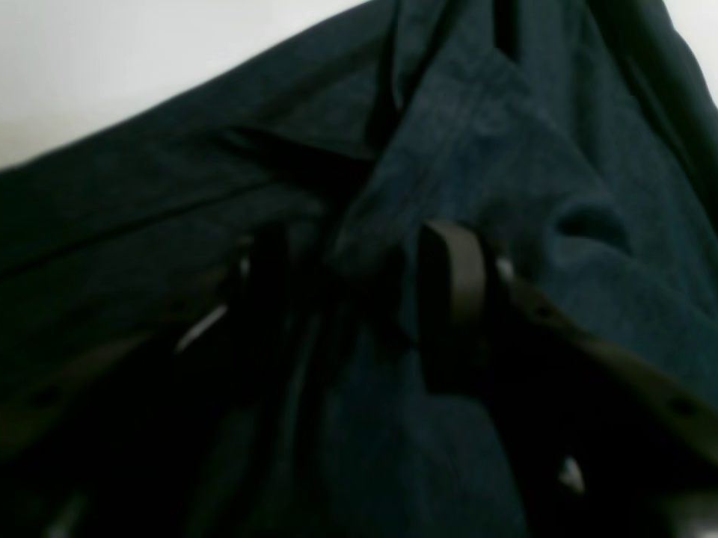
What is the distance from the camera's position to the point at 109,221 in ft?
0.345

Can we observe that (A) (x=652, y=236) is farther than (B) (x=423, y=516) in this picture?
Yes

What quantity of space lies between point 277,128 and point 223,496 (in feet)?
0.343

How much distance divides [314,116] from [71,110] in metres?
0.068

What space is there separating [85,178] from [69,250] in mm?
20

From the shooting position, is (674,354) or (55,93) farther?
(674,354)

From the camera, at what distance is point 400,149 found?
132mm

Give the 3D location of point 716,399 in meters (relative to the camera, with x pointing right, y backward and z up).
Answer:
(0.148, -0.165, -0.054)

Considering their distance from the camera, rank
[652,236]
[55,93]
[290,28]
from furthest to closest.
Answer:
[652,236] > [290,28] > [55,93]

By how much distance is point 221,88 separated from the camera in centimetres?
12.4

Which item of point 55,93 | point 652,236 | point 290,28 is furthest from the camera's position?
point 652,236

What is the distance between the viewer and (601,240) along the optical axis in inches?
6.39

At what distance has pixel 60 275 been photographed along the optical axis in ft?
0.324

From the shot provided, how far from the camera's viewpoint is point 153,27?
0.120 m

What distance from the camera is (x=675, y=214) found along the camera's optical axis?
18.9cm

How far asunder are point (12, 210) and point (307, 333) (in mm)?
79

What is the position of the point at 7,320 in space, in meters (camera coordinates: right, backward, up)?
(-0.082, -0.093, -0.012)

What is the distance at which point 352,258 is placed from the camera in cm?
12.4

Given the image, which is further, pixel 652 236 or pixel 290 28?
pixel 652 236

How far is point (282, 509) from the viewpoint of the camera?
0.328 ft

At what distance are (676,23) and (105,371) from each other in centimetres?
33.1

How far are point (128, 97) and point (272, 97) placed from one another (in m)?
0.041

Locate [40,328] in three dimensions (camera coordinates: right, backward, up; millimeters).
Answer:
(-75, -95, -14)
